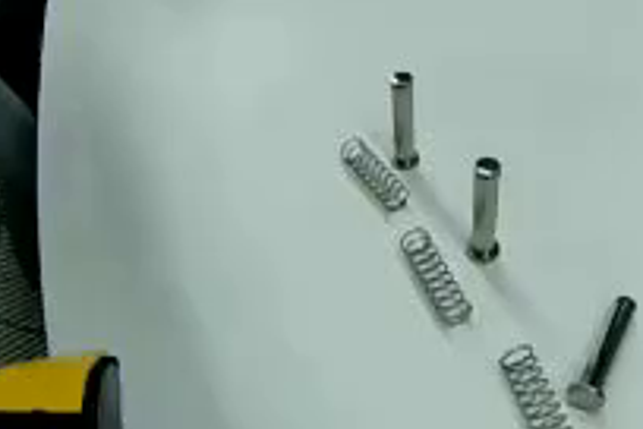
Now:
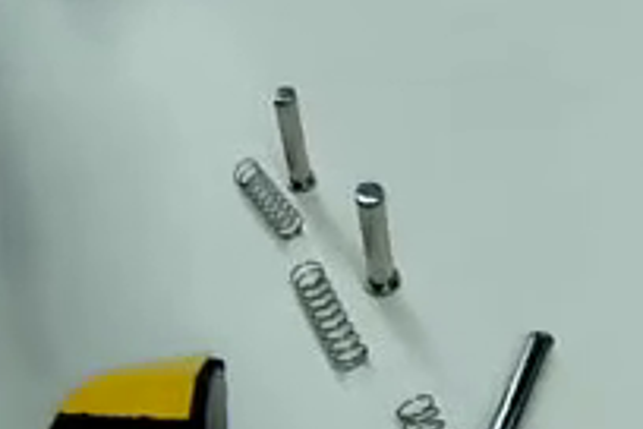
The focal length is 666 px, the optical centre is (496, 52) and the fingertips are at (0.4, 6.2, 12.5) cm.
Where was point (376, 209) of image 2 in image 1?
[490, 182]
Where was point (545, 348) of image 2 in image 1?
[629, 311]
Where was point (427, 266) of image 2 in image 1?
[523, 238]
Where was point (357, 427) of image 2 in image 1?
[462, 374]
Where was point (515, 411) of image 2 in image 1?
[604, 363]
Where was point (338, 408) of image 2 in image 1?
[444, 357]
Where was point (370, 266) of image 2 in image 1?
[474, 235]
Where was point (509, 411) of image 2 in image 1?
[598, 363]
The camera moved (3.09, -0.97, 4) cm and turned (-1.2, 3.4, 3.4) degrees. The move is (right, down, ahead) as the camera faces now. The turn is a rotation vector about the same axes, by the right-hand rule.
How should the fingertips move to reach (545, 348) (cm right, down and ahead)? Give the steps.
Match in image 1: (629, 311)
Lens distortion: noticeable, but triangulation still works here
With the camera's turn undone = (629, 311) rotated by (1.2, -3.4, -3.4) degrees = (602, 285)
Parallax in y = 285 − 348 = -63 px
Pixels from centre = 285 − 52 = 233 px
Depth = (focal length × move down − pixels from centre × move ahead) / parallax = (666 × (-0.97) − 233 × 4) / (-63) = (-646.02 − 932) / (-63) = -1578.02 / (-63) = 25.0 cm
Right of the camera ≈ 2.0 cm
Down from the camera ≈ 12.0 cm
Offset = (right, down, depth) − fingertips = (2.0, 12.0, 25.0) − (0.4, 6.2, 12.5) = (1.6, 5.8, 12.5) cm
Would closing now pinch that exact spot? no
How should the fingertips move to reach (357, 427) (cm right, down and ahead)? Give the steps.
Match in image 1: (462, 374)
Lens distortion: too large to triangulate
Estimated depth ≈ 22.1 cm
Right of the camera ≈ -5.3 cm
Down from the camera ≈ 14.3 cm
Offset = (right, down, depth) − fingertips = (-5.3, 14.3, 22.1) − (0.4, 6.2, 12.5) = (-5.7, 8.1, 9.6) cm
Would closing now pinch that exact spot? no
